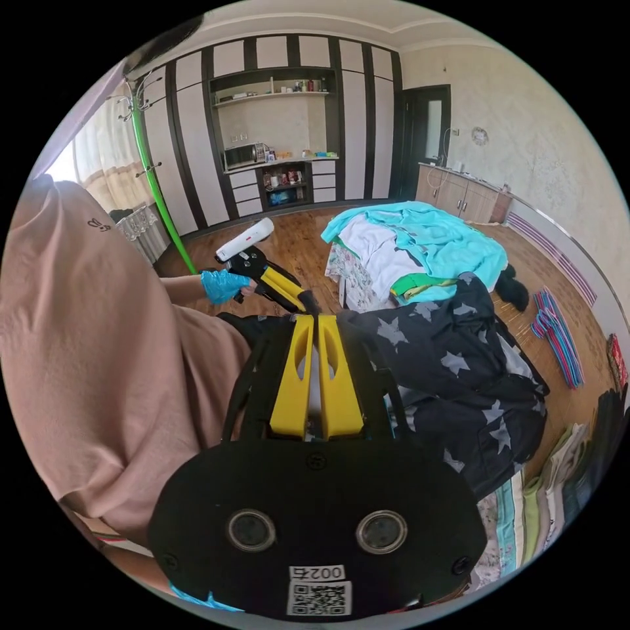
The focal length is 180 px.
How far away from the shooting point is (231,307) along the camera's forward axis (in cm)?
148.1

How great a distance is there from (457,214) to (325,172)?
222.9cm

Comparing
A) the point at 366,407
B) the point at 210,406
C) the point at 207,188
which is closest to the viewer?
the point at 366,407

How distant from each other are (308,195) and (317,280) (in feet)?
7.224

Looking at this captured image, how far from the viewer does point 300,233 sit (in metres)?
2.343

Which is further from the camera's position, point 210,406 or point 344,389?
point 210,406

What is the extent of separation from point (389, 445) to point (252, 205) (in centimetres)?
354.1

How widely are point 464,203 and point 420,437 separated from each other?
2549 mm

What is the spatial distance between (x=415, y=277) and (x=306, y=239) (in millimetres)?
1929

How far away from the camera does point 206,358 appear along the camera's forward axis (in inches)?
8.40

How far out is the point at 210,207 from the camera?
2.524 meters

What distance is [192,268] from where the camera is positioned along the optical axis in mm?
1648

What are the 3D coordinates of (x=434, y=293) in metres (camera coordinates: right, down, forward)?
(0.350, -0.071, 0.479)

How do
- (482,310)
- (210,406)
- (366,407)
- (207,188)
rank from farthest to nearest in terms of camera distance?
(207,188) > (482,310) > (210,406) > (366,407)

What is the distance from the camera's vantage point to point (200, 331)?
9.53 inches

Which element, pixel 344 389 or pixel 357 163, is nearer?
pixel 344 389

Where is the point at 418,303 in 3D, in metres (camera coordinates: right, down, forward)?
(0.280, -0.037, 0.464)

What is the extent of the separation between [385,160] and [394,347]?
3859mm

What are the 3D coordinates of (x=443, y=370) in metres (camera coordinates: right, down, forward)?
(0.294, 0.124, 0.356)

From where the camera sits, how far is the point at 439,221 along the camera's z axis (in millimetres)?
792

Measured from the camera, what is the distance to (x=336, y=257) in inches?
43.40

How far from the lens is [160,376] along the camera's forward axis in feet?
0.463

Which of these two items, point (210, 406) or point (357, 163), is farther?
point (357, 163)
